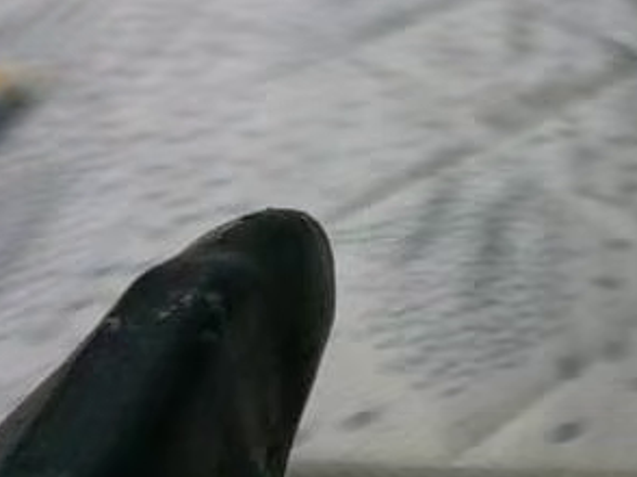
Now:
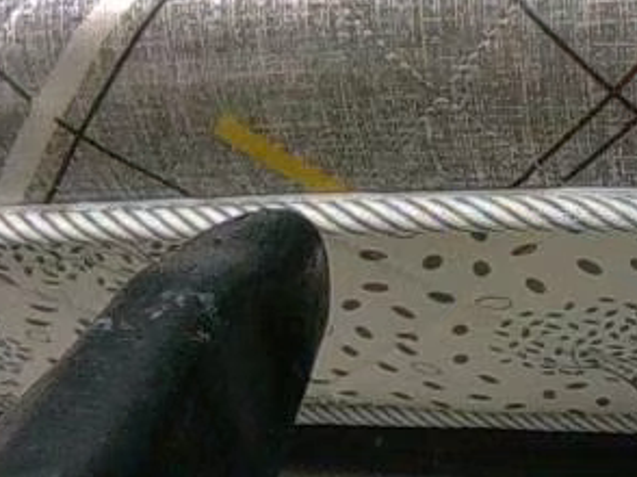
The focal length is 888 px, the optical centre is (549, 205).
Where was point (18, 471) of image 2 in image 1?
on the gripper
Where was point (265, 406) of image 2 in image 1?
on the gripper
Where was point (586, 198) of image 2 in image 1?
out of view
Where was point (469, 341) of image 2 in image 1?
out of view
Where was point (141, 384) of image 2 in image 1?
on the gripper
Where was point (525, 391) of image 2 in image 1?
out of view
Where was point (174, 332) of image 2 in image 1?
on the gripper
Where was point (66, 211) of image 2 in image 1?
out of view
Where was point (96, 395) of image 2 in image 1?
on the gripper
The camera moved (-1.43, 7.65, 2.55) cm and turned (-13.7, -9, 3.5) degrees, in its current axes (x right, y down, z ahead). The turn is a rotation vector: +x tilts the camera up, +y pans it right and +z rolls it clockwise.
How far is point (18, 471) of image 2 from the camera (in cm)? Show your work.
Match in image 1: it moves with the camera, so can't triangulate
Depth: about 5.6 cm
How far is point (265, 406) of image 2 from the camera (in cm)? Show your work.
Match in image 1: it moves with the camera, so can't triangulate
Depth: about 8.2 cm
